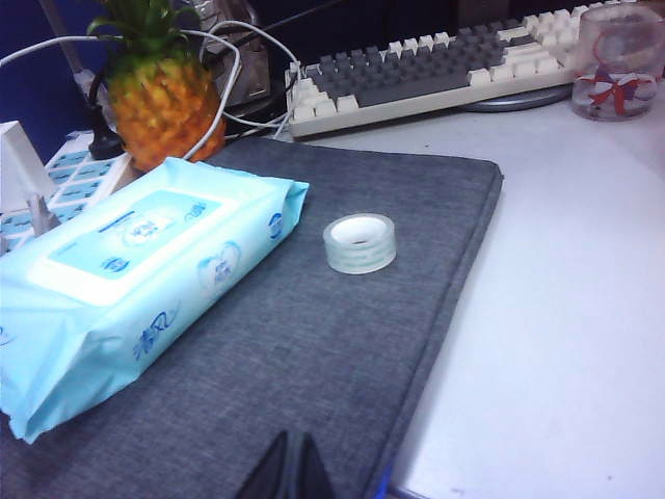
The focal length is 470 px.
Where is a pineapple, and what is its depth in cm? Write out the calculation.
Pixel: (162, 94)
Opposite edges: (108, 92), (196, 58)
Span in pixels = sqrt((196 - 108)^2 + (92 - 58)^2) = 94 px
Real span: about 8.5 cm
Depth = focal length * real span / span in pixels = 470 * 8.5 / 94 = 42.5 cm
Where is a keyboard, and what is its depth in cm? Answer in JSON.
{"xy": [434, 72], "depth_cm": 51.7}
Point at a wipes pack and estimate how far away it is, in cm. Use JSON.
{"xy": [102, 291], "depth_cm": 24.1}
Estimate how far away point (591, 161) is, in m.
0.400
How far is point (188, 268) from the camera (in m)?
0.262
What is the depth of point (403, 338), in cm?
24.7
